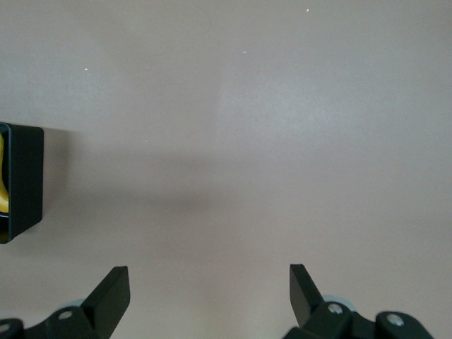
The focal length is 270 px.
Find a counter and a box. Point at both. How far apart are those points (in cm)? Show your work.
Counter: at (247, 140), depth ≈ 58.9 cm
Box: at (25, 181), depth ≈ 55.9 cm
Difference across the image ≈ 46.9 cm
Depth difference = 58.9 − 55.9 = 3.0 cm
Distance = √(difference across the image² + depth difference²) = √(46.9² + 3.0²) = 47.0 cm
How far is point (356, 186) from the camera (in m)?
0.591
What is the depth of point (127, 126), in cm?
59.8
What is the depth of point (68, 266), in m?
0.658
